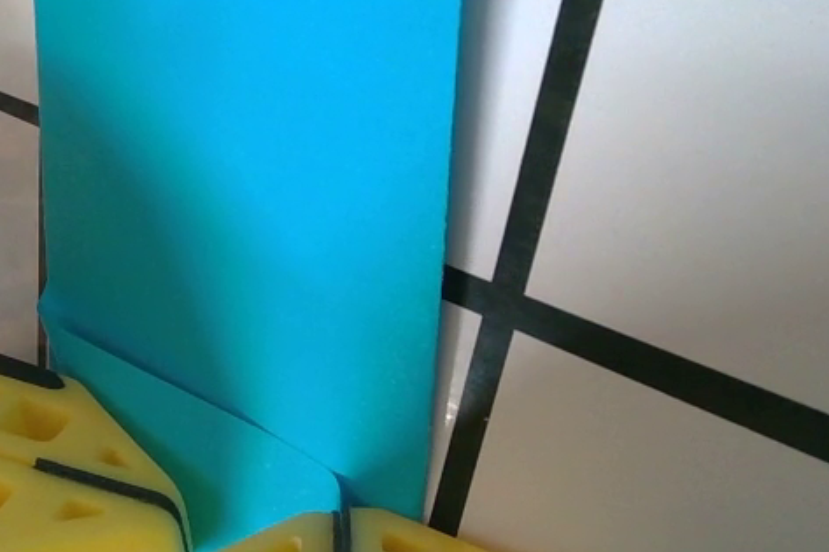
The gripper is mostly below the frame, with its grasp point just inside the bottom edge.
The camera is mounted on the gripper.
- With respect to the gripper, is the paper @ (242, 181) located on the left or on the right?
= left
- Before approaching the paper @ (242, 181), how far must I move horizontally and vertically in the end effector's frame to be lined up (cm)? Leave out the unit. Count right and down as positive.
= [-1.4, -4.3]
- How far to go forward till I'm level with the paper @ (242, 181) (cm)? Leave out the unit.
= 2.6
